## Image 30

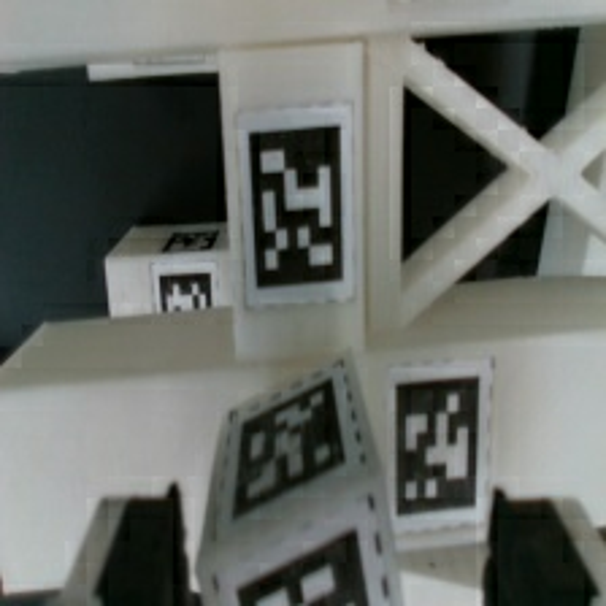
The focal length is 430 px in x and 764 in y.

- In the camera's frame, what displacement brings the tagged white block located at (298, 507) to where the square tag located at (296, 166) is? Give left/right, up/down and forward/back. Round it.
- 0 cm to the left; 3 cm up; 3 cm forward
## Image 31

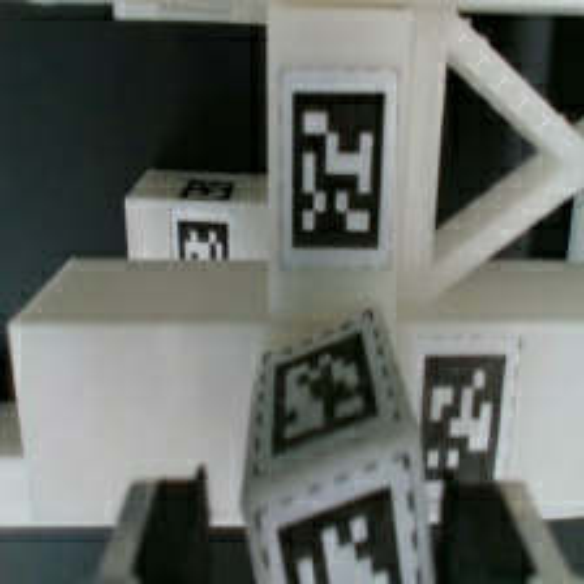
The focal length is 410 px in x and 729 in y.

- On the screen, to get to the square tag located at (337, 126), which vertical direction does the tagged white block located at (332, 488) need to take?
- up
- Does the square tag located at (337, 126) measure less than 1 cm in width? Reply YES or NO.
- NO
